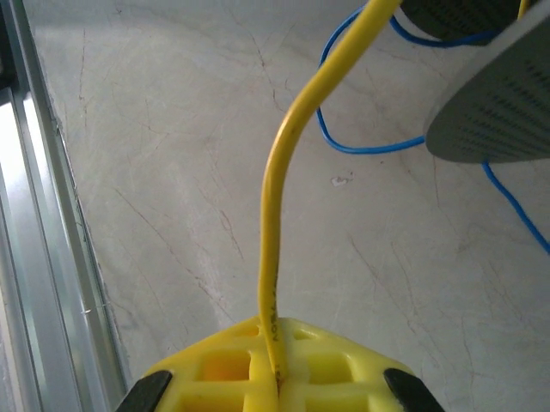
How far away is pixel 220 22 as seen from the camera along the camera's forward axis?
0.221 meters

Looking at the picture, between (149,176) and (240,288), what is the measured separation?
9.3cm

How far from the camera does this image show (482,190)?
17.7 centimetres

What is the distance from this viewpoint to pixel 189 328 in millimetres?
200

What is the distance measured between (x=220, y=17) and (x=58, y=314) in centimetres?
22.2

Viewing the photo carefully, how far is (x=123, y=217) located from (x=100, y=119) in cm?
7.2

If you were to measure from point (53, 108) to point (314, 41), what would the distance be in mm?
189

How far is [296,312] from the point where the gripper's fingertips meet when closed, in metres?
0.100

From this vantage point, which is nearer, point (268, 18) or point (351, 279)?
point (351, 279)

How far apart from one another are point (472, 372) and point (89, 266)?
0.229 meters

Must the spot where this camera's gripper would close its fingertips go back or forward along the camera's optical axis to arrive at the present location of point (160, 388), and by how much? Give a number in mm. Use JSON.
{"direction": "back", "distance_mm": 34}

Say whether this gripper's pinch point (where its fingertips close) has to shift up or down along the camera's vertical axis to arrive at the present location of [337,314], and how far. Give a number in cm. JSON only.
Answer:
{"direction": "down", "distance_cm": 2.4}

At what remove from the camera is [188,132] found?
0.216m

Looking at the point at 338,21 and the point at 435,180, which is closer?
the point at 435,180

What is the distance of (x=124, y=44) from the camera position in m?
0.235

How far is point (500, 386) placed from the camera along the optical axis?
0.164 meters

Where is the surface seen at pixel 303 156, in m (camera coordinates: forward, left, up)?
(0.199, -0.019, 0.030)

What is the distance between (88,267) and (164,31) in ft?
0.547

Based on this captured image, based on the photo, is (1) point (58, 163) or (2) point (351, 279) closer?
(2) point (351, 279)

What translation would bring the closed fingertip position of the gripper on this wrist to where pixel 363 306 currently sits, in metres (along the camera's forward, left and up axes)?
(0.089, -0.048, -0.019)

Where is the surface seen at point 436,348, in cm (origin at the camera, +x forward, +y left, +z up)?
(17.2, -8.5, -7.2)

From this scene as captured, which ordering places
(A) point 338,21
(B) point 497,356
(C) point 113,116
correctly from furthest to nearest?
(C) point 113,116, (A) point 338,21, (B) point 497,356

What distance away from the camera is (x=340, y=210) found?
19.1 centimetres

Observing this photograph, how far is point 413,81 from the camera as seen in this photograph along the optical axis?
0.625ft

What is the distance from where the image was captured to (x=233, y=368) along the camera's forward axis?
72 mm

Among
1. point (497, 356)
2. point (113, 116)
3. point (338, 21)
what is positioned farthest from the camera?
point (113, 116)

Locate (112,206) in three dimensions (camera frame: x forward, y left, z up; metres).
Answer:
(0.221, 0.104, 0.001)
